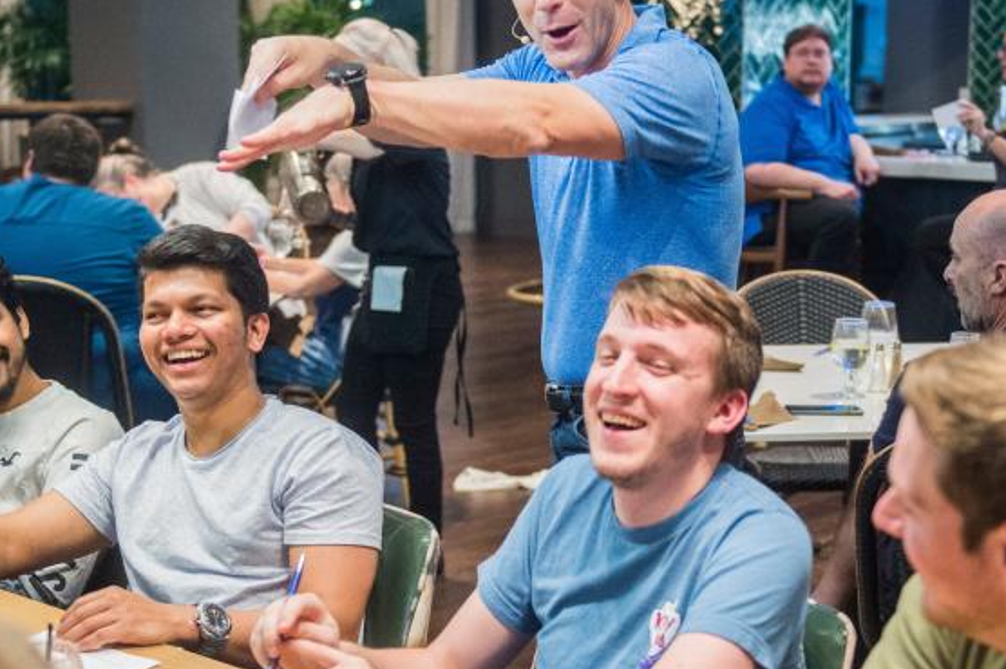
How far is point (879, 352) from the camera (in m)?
3.82
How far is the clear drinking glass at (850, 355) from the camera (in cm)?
384.4
